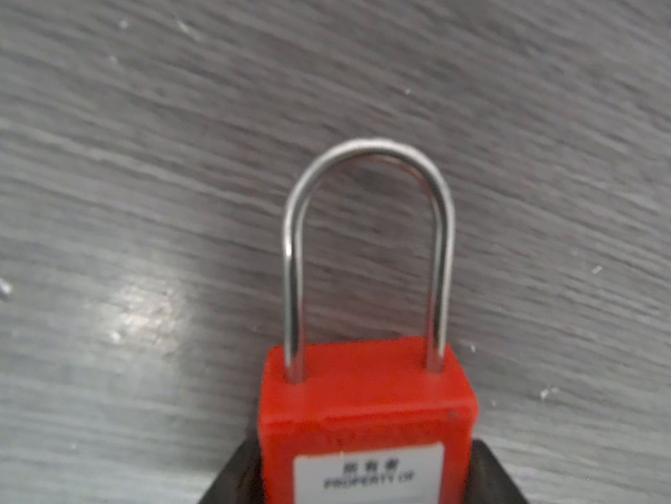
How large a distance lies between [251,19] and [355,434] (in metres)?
0.068

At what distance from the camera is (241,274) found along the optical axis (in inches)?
3.33

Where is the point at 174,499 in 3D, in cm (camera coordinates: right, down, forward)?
(-3.7, 5.3, 10.4)

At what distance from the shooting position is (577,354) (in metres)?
0.100

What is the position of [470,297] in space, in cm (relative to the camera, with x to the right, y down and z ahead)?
(2.9, 0.9, 9.1)

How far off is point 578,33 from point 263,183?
0.206 feet

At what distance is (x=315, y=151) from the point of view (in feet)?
0.252

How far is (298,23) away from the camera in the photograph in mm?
69

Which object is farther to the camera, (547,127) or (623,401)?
(623,401)

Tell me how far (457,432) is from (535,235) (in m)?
0.040

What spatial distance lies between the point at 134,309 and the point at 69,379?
0.066 ft

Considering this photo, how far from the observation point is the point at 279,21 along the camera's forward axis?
69 mm

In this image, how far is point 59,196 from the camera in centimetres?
7.6

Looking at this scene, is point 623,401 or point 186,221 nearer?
point 186,221

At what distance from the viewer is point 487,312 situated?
0.304ft

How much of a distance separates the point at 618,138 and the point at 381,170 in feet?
0.158

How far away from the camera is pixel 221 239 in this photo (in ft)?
0.268

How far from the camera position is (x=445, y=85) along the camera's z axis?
74 mm

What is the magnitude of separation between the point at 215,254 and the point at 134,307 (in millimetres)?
19

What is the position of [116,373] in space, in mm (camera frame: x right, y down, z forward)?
(-44, 23, 90)

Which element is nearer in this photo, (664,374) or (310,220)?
(310,220)
